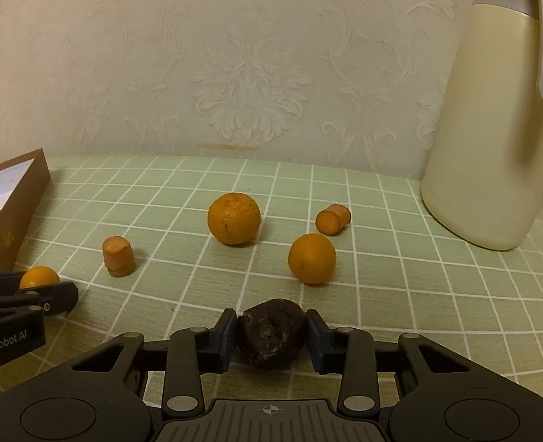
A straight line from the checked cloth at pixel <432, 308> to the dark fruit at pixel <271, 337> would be 13.0 centimeters long.
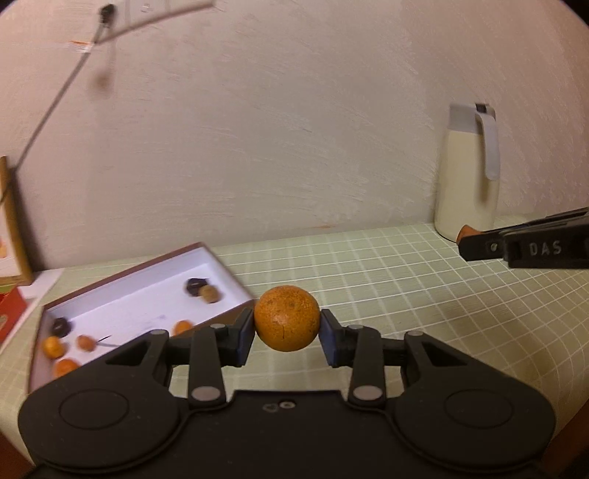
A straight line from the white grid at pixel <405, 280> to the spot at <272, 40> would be 47.9 centimeters long.
